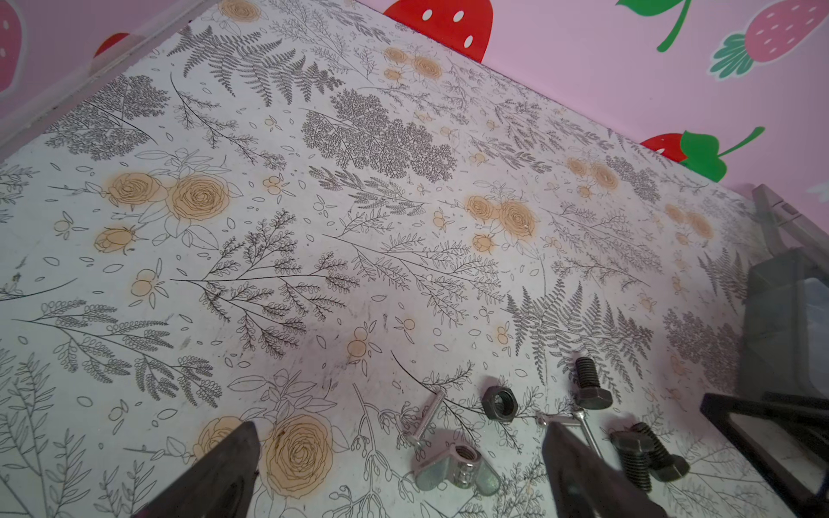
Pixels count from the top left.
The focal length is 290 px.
In 'from the camera, the silver screw at x=412, y=437 is on the ___ of the black bolt at x=594, y=398', which option is correct, left or right?
Answer: left
Suppose the frame gets spun around a half turn. Would the black bolt at x=594, y=398 then be to the right or left of the silver screw at x=412, y=437?
Answer: left
